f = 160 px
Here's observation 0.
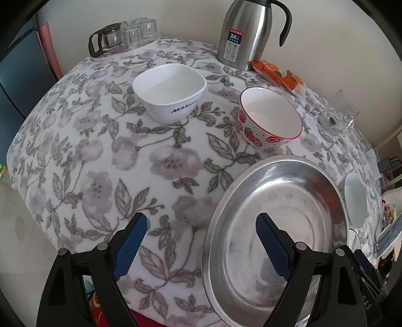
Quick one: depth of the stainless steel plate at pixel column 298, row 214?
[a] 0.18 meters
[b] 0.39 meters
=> [a]
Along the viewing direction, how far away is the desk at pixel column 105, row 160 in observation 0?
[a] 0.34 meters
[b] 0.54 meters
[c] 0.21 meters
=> [c]
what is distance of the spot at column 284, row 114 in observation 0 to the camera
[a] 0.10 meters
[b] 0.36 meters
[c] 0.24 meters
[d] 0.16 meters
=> [c]
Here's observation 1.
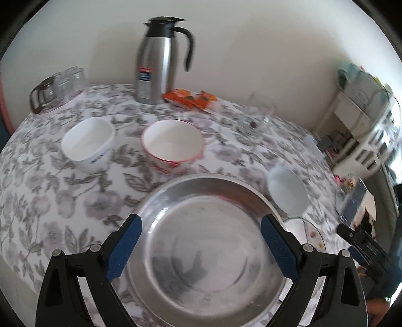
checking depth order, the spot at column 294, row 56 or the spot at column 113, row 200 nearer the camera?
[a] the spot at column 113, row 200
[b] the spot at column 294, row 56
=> [a]
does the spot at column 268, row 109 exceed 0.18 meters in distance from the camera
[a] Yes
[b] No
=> [a]
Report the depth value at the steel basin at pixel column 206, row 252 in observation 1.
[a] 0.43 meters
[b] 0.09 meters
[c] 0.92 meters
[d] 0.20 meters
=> [d]
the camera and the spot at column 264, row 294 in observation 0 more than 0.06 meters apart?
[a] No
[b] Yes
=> [b]
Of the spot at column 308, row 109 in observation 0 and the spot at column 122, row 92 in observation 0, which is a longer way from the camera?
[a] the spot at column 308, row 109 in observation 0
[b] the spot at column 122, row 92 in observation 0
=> [a]
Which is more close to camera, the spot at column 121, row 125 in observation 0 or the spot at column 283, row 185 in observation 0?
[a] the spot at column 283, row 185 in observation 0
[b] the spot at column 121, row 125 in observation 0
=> [a]
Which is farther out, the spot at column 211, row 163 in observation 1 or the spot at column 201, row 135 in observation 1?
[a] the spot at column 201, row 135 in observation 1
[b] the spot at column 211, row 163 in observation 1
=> [b]
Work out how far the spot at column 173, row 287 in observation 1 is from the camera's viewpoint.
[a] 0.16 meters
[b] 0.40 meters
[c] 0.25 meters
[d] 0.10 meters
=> [a]
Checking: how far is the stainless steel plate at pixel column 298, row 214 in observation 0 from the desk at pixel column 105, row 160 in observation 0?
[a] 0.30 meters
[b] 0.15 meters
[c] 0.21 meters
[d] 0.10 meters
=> [a]
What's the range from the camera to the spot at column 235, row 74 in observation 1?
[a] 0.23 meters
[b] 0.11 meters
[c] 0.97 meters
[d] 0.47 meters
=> [d]
